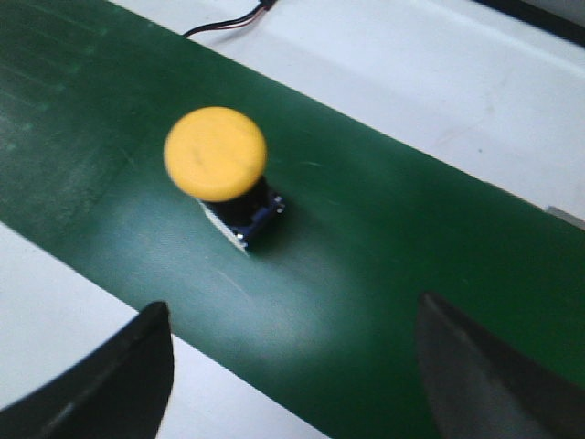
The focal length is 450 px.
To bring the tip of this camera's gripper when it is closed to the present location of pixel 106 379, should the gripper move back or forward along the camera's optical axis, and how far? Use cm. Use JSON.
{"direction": "back", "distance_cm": 3.9}

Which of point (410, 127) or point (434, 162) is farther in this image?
point (410, 127)

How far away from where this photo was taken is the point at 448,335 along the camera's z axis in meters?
0.09

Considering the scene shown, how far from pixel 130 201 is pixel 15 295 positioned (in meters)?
0.12

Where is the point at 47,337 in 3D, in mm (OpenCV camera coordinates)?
(-152, 80, 285)

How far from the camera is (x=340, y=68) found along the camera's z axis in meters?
0.34

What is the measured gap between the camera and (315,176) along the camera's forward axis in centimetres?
24.2

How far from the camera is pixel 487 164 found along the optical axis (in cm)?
31.9

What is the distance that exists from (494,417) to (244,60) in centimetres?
31.7

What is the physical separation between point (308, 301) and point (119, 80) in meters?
0.17

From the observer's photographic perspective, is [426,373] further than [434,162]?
No

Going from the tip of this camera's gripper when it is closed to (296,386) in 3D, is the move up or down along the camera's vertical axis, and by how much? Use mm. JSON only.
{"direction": "down", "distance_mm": 51}

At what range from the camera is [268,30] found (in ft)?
1.17

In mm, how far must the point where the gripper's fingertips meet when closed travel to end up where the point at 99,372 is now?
52

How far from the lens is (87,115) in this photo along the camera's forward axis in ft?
0.83

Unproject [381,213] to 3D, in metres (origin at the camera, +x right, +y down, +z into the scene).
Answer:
(0.048, 0.002, 0.235)

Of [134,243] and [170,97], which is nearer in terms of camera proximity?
[134,243]

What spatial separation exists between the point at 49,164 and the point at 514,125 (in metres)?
0.31

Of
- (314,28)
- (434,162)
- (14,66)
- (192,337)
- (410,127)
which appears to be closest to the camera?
(192,337)

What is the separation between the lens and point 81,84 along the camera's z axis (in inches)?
10.26

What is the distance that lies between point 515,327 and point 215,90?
0.20m

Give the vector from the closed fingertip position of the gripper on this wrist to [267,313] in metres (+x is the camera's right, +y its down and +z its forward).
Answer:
(-0.014, 0.019, 0.104)

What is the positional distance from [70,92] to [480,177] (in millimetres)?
268

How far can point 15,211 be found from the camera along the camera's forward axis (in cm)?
23.8

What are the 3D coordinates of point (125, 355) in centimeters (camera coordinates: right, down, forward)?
(-3.1, 2.8, 8.6)

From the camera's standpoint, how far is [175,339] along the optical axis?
0.935ft

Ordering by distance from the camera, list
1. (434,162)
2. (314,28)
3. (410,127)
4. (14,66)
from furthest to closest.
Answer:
(314,28), (410,127), (14,66), (434,162)
